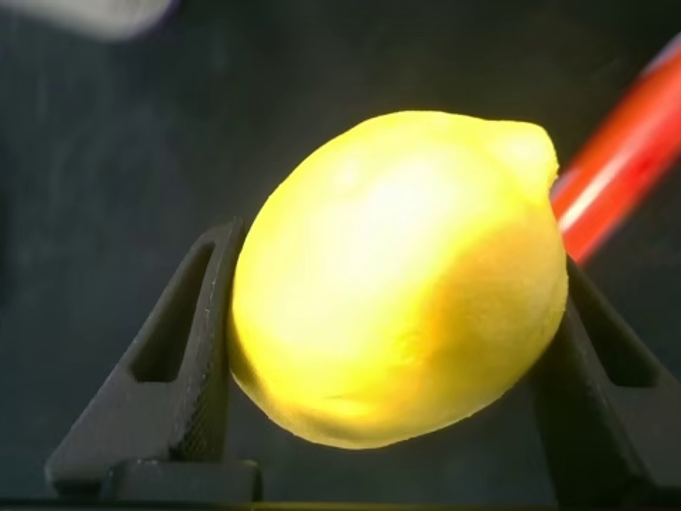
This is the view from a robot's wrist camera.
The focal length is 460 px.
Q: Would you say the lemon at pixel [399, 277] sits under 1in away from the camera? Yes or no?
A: No
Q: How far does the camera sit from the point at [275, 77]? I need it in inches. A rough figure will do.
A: 8
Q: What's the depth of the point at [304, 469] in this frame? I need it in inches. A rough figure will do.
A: 10
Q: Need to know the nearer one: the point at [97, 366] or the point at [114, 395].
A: point at [114, 395]
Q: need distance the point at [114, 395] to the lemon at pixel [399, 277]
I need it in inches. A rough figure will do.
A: 2
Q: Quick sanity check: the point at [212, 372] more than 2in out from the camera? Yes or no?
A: Yes
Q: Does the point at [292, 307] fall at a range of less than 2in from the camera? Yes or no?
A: No
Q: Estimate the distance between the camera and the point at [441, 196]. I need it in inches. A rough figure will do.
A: 3
